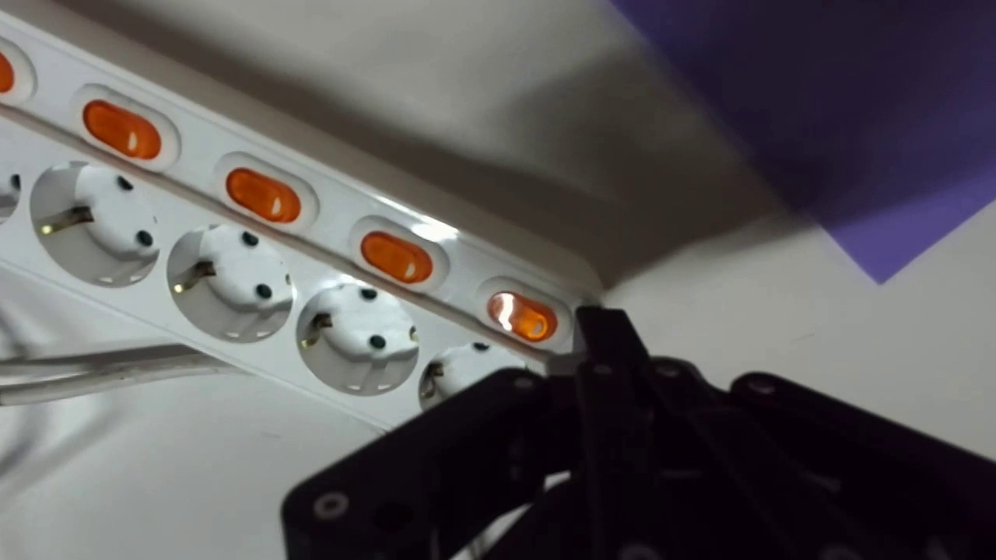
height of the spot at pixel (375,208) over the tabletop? 1.4 inches
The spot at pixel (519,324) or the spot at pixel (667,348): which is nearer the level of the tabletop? the spot at pixel (667,348)
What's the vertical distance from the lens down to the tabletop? 7.6 inches
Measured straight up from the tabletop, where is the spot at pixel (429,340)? 1.5 inches
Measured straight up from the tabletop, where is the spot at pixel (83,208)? 0.8 inches
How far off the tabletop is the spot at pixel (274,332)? 1.4 inches
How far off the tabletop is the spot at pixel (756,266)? 0.0 inches
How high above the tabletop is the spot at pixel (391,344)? 0.8 inches
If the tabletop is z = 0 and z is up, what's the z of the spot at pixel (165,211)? 1.5 inches
